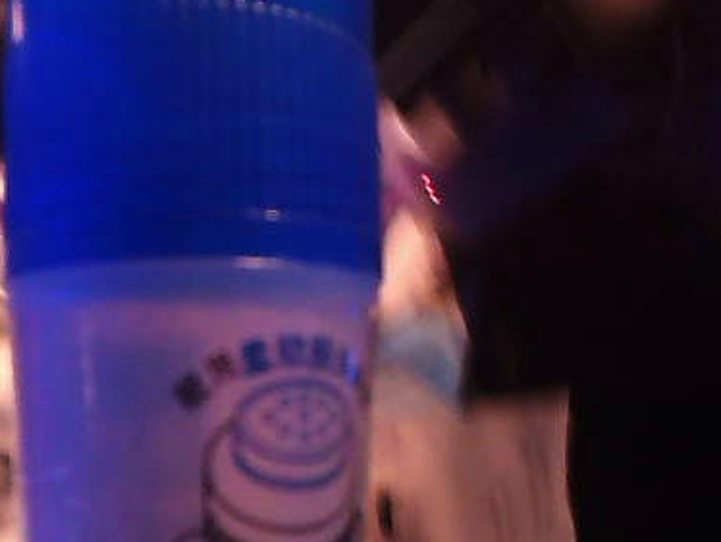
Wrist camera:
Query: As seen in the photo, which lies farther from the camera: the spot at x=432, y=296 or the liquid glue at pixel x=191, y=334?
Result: spot at x=432, y=296
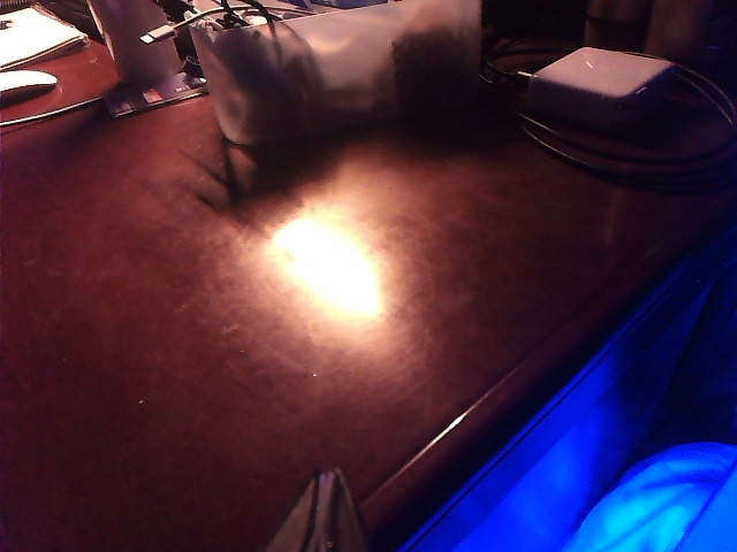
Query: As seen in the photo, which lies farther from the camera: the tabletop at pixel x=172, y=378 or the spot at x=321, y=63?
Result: spot at x=321, y=63
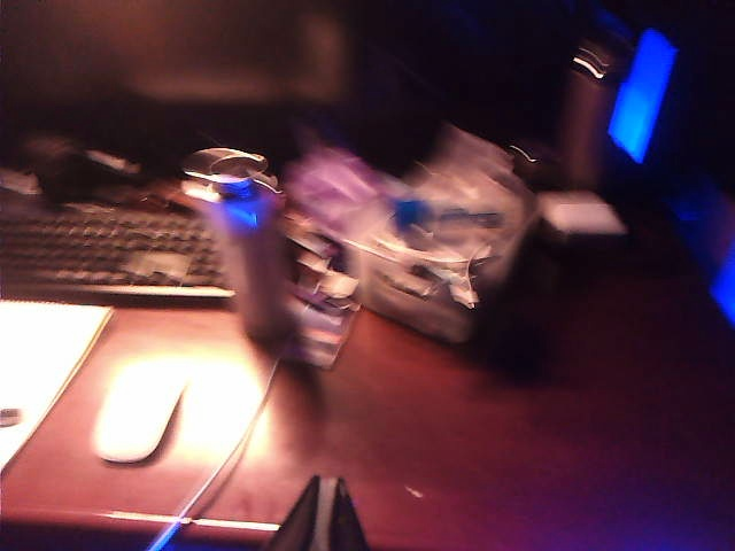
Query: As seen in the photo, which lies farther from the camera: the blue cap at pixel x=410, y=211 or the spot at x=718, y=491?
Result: blue cap at pixel x=410, y=211
